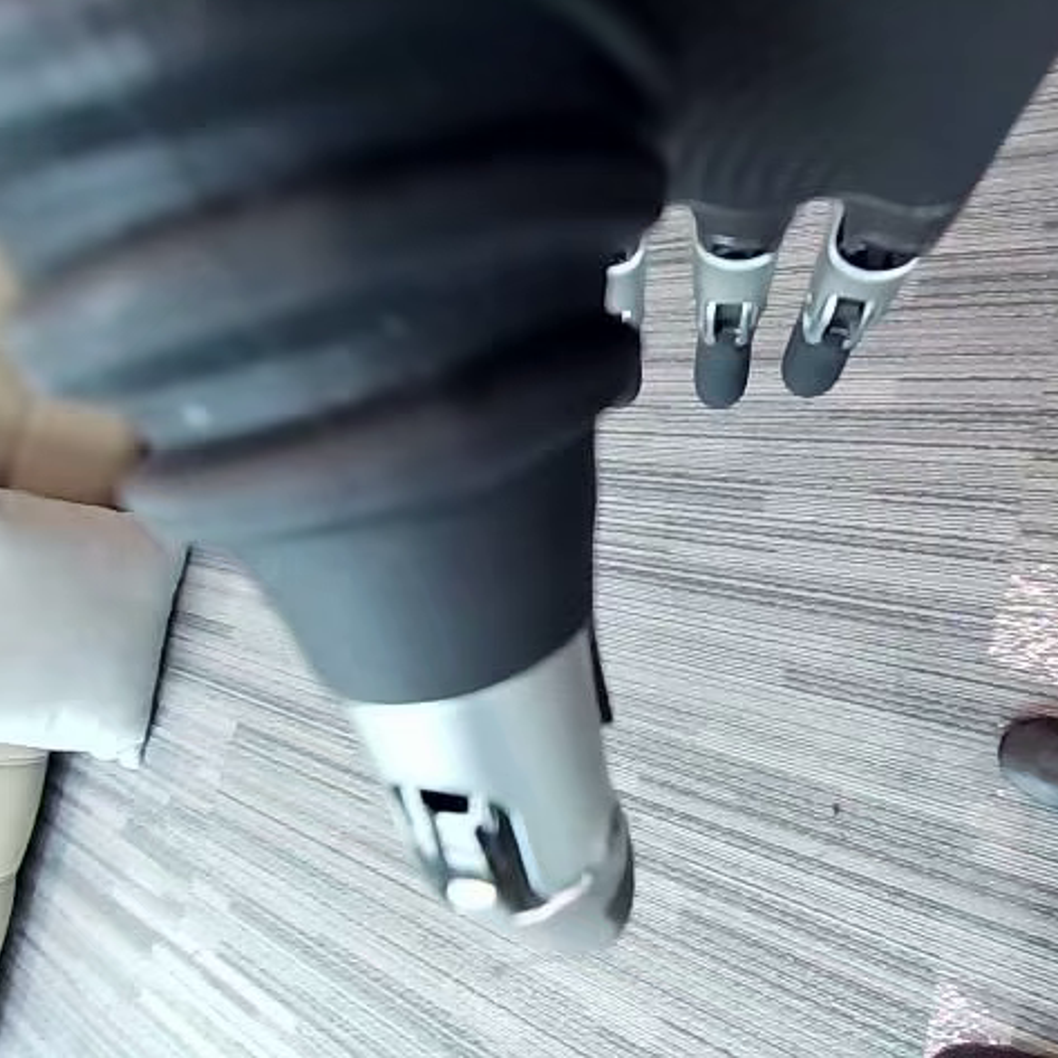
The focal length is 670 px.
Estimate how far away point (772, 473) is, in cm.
65.2
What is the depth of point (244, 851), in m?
0.894
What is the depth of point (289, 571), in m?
0.046
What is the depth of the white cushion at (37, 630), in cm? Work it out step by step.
Physical span ~ 35.5 cm
Edges: (25, 743), (53, 500)
Span in pixels = sqrt((53 - 25)**2 + (743 - 500)**2) = 245 px
Distance from the camera = focal length * physical span / span in pixels = 670 * 35.5 / 245 = 97.1 cm
